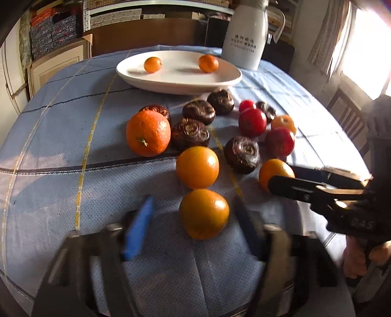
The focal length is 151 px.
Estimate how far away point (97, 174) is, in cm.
13.2
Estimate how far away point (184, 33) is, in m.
0.84
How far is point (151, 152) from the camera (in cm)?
13.7
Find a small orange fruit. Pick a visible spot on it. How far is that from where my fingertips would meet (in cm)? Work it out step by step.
Where the fingertips would meet: at (193, 199), depth ≈ 13.1 cm
Small orange fruit: at (204, 214), depth ≈ 9.2 cm
Ahead = object depth − fingertip depth = 9.2 − 13.1 = -3.9 cm
Right of the fingertips ≈ 0.7 cm
Down from the fingertips ≈ 0.0 cm
Distance = √(ahead² + right² + down²) = √((-3.9)² + 0.7² + 0.0²) = 4.0 cm
